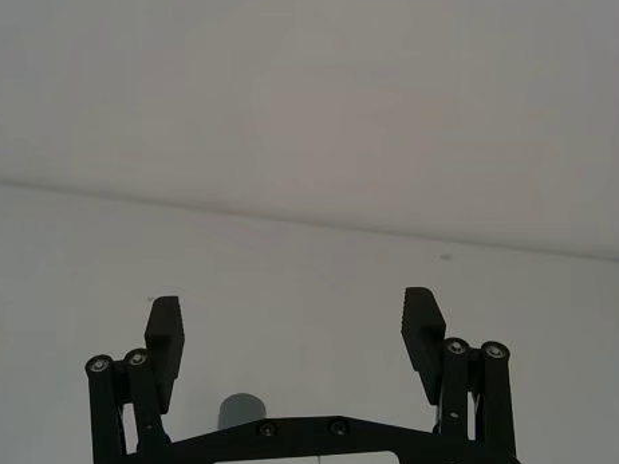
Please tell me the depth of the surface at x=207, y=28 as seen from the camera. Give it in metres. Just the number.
0.519
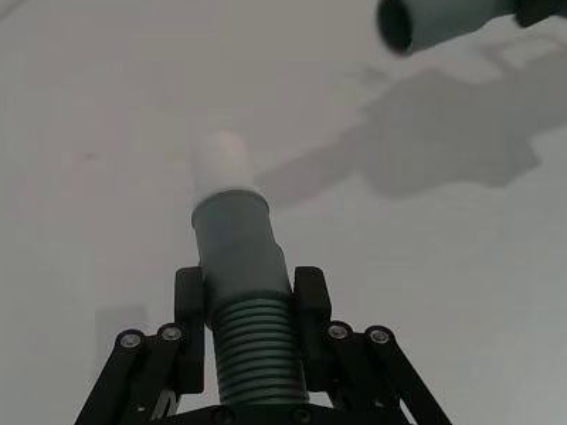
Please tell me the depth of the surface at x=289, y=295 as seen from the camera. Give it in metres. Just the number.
0.162
